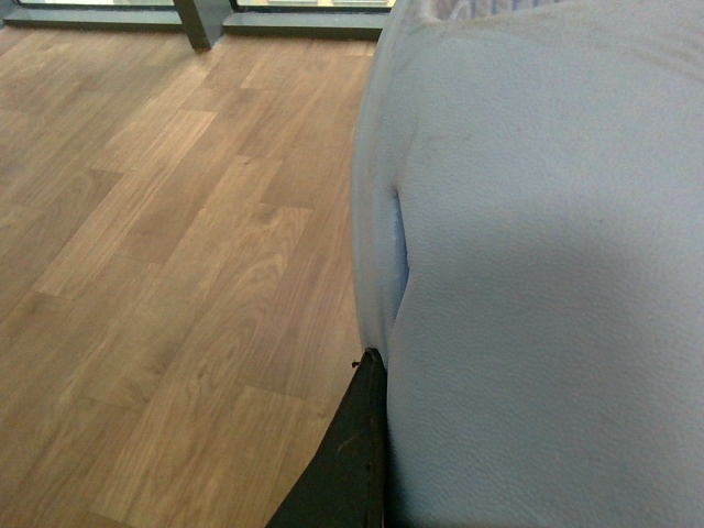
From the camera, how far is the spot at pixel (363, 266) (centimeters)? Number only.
9.3
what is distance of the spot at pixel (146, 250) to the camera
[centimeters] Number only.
78.6
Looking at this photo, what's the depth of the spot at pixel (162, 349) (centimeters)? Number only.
65.4
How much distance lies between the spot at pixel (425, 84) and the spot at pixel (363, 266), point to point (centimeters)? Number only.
3.9
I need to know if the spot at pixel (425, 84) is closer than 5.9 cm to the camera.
nope
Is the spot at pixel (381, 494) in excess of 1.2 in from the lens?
yep
